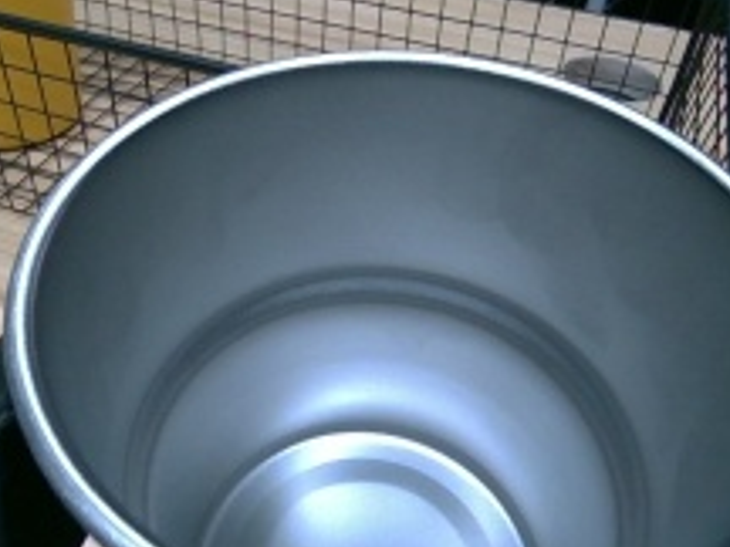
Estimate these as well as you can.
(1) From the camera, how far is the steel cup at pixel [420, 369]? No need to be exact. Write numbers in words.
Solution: Five inches.
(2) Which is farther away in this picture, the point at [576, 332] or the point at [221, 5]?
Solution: The point at [221, 5].
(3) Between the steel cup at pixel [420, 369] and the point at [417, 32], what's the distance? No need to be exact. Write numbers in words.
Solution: Thirteen inches.
